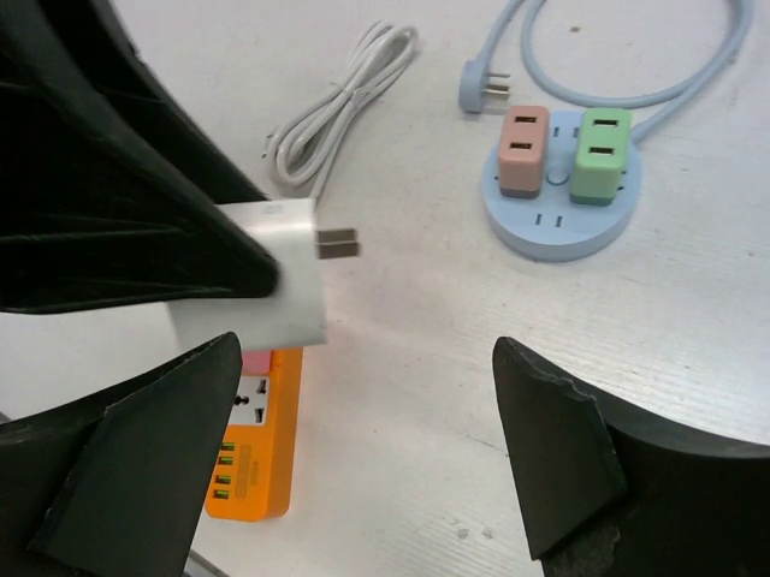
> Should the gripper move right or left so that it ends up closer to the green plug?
Right
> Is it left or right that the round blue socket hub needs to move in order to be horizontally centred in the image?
Left
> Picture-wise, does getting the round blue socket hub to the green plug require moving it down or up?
Up
